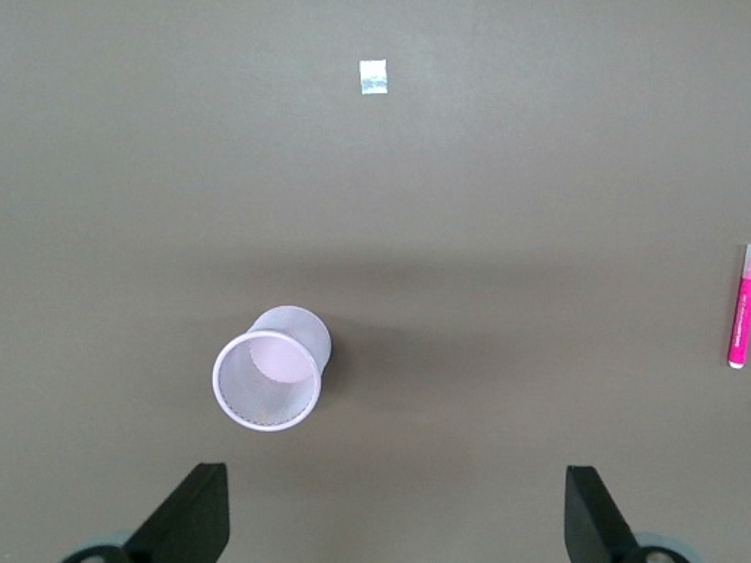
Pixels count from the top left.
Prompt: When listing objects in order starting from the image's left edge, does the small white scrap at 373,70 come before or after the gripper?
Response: Before

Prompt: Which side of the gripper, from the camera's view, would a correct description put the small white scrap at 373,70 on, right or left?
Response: Left

